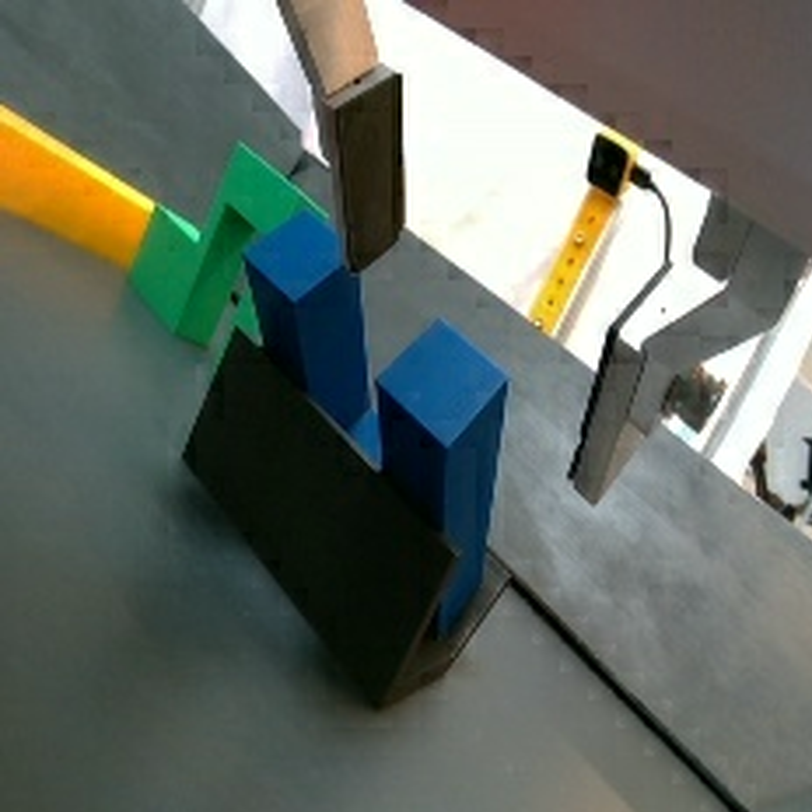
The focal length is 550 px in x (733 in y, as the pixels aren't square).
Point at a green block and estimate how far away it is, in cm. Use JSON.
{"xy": [187, 274], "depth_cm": 34.8}
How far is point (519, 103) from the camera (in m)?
0.686
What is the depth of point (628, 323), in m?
0.103
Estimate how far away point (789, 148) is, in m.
0.060
